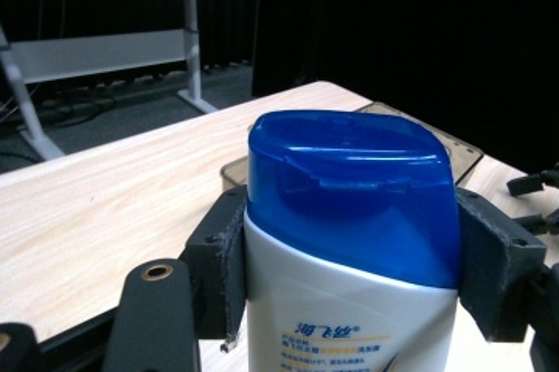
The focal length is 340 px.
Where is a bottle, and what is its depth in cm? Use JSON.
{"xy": [353, 233], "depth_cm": 7.2}
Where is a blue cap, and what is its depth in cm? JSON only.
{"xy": [351, 189], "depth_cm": 7.0}
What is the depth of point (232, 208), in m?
0.085
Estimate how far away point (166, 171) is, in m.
0.384
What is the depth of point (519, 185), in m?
0.457
